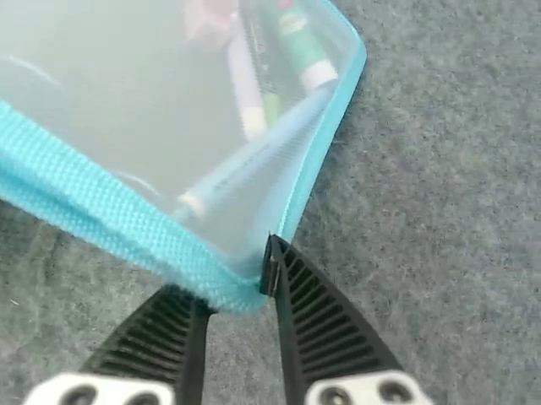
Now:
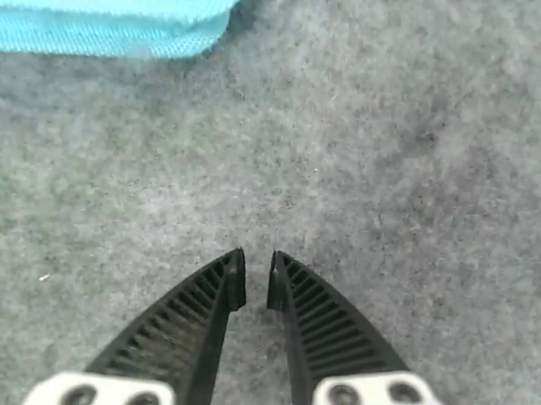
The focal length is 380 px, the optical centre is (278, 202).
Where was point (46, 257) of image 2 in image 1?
out of view
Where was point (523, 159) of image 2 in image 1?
out of view
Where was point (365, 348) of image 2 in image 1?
on the gripper
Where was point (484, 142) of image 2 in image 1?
out of view
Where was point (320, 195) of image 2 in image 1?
out of view
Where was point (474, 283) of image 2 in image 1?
out of view
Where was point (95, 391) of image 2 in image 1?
on the gripper
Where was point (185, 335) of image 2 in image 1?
on the gripper
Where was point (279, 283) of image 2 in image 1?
on the gripper
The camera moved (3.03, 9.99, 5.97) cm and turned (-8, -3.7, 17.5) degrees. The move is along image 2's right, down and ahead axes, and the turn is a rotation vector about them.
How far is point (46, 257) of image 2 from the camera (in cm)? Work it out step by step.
In image 1: out of view, so can't triangulate
Depth ≈ 13.0 cm
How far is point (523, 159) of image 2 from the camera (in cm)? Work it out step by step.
In image 1: out of view, so can't triangulate
Depth ≈ 15.4 cm
